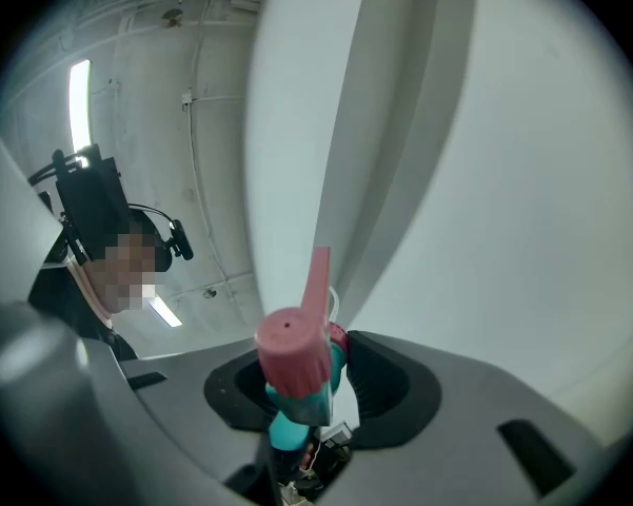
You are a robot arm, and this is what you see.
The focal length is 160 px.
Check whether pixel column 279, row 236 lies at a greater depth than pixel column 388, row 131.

yes

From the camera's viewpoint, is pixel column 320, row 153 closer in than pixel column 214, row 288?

yes

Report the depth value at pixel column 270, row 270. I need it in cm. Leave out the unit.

111.7

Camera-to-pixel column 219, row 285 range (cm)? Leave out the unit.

236.5

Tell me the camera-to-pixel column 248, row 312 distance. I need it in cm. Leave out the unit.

310.0

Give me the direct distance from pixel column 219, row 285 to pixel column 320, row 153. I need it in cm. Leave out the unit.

270.0

